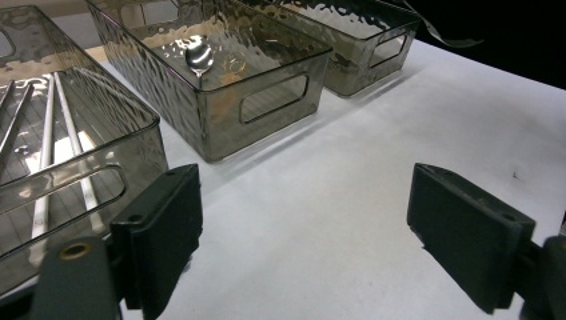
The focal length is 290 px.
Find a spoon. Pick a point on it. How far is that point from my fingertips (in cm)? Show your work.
Where the fingertips would meet: at (307, 179), depth ~ 11.4 cm
Spoon: at (199, 58), depth ~ 37.1 cm
Forward = object depth - fingertip depth = 37.1 - 11.4 = 25.7 cm
Right of the fingertips ~ -11.7 cm
Down from the fingertips ~ -13.9 cm
Total distance = sqrt(forward**2 + right**2 + down**2) = sqrt(25.7**2 + (-11.7)**2 + (-13.9)**2) = 31.5 cm
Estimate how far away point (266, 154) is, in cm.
28.3
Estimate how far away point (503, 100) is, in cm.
40.5
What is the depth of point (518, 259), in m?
0.064
